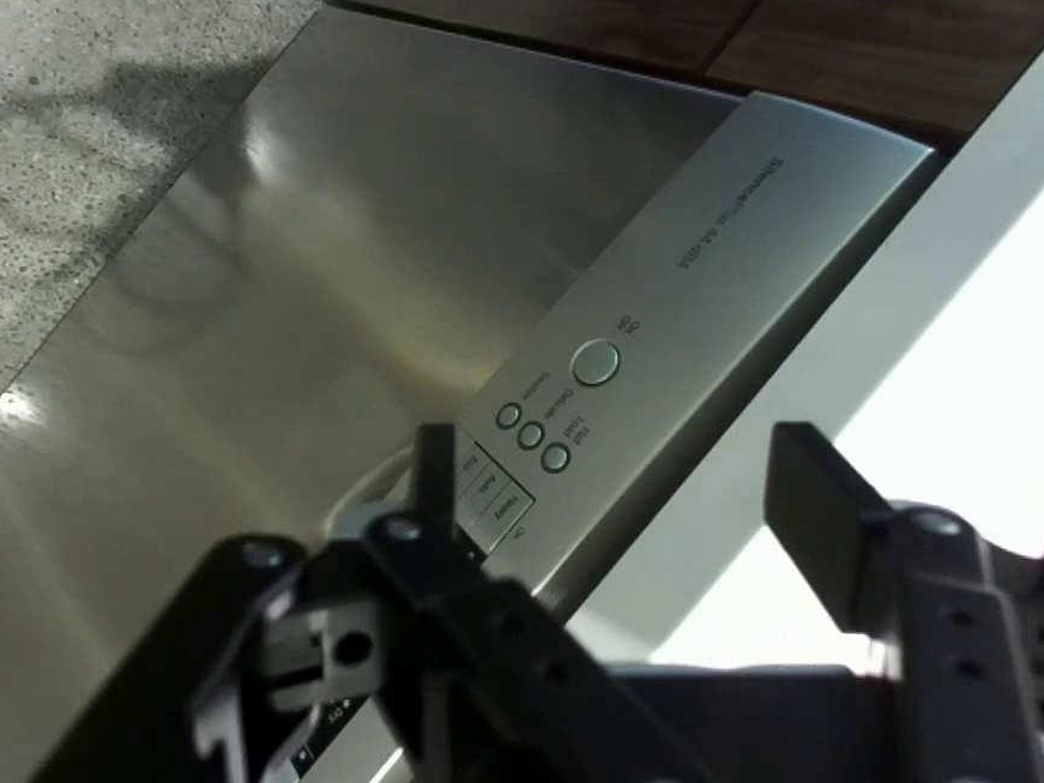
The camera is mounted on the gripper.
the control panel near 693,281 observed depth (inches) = 14.3
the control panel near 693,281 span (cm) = 23.1
